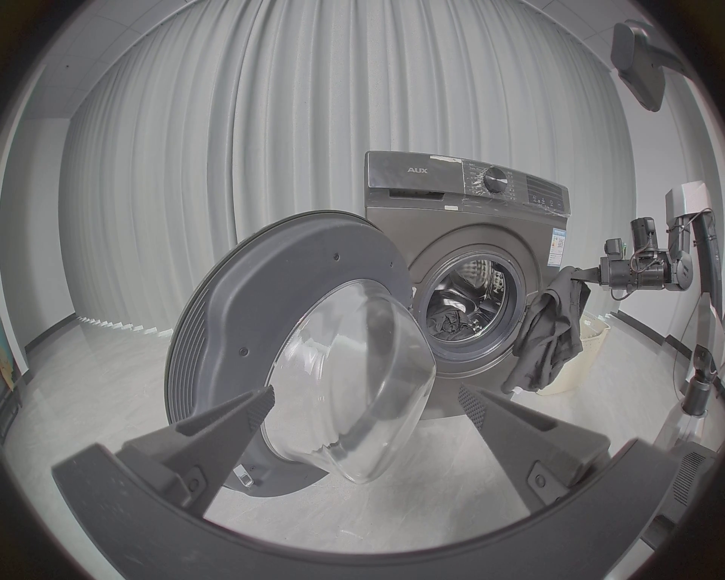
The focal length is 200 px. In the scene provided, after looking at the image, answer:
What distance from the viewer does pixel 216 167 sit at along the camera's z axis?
2.539 feet

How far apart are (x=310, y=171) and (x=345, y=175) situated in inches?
6.59

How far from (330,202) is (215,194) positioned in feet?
2.053

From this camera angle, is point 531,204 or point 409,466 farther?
point 409,466

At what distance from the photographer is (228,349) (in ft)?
0.444

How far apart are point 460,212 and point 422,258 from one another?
0.141m

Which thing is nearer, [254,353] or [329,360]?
[254,353]

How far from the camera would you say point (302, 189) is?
871mm

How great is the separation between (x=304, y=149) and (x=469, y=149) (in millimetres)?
822

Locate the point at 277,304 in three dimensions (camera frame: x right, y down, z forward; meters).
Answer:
(-0.075, 0.013, 0.167)

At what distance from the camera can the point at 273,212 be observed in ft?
2.952

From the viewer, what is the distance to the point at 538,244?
1.396 feet

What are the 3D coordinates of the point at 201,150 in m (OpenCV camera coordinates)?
(-0.870, -0.752, 0.733)

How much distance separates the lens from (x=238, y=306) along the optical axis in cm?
13.8

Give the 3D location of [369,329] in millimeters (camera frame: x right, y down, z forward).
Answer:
(9, 50, 244)

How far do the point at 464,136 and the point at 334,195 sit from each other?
2.447 feet

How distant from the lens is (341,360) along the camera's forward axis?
21.2cm

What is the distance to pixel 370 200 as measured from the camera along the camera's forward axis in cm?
41.0

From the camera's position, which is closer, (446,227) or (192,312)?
(192,312)

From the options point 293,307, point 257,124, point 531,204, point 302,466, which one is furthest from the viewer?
point 257,124

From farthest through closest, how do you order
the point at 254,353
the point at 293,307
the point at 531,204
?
1. the point at 531,204
2. the point at 293,307
3. the point at 254,353

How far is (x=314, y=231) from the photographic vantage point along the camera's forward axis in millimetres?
186

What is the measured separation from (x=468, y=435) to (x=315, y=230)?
837 millimetres
